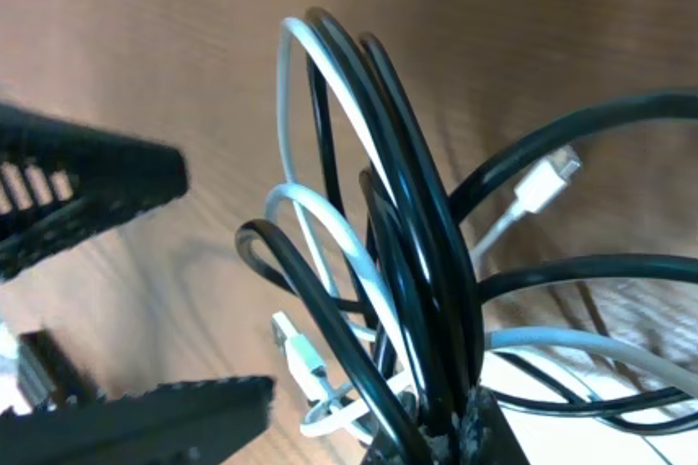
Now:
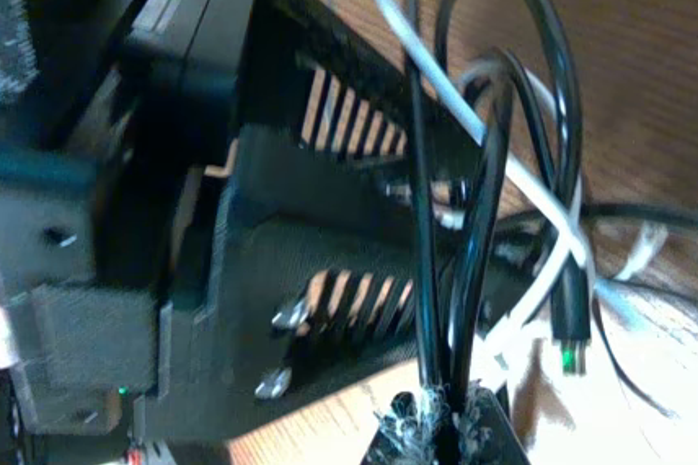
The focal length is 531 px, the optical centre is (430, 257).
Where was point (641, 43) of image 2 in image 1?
[503, 50]
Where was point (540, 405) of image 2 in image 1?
hidden
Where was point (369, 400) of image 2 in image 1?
[318, 438]
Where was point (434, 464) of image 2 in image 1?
on the gripper
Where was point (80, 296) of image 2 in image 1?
moved
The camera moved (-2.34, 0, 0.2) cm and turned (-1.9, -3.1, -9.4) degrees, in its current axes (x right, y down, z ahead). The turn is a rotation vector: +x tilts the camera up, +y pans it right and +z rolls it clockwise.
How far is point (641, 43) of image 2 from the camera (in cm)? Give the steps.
Match in image 1: (503, 50)
Lens distortion: small
Without the rotation = (503, 50) rotated by (1.9, 3.1, 9.4) degrees = (569, 45)
Disparity in x = 569 − 641 = -72 px
Pixels from centre = 569 − 430 = 139 px
Depth = (focal length × move right − pixels from centre × move ahead) ÷ disparity = (531 × (-2.34) − 139 × 0.2) ÷ (-72) = (-1242.54 − 27.8) ÷ (-72) = -1270.34 ÷ (-72) = 17.6 cm
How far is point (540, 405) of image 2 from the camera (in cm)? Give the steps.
Match in image 1: hidden, so can't triangulate
Depth by eye ≈ 19.6 cm
